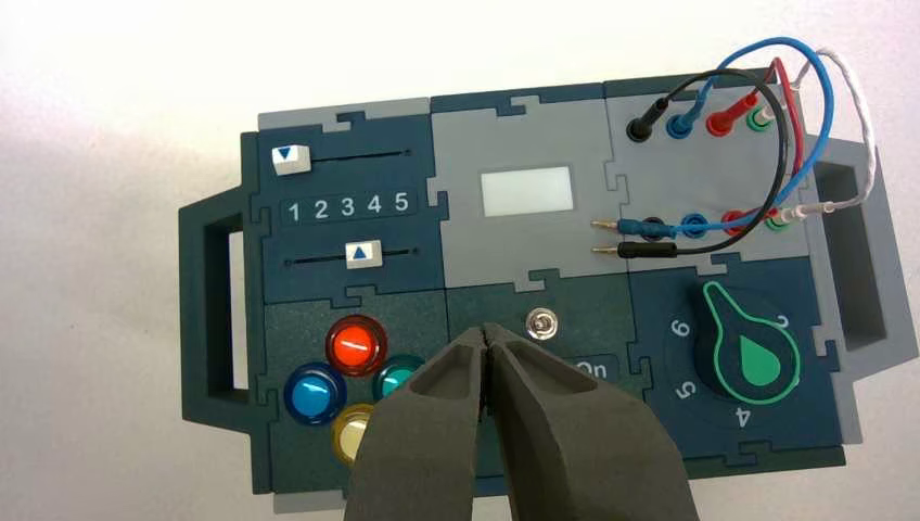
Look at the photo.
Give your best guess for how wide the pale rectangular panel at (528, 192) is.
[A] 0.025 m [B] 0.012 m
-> A
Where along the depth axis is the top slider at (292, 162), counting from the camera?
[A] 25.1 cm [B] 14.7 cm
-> A
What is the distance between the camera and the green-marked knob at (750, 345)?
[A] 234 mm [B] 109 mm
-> A
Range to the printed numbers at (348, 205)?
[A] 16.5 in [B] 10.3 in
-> B
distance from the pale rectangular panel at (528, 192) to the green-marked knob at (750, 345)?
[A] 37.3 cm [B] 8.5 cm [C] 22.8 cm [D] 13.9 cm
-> D
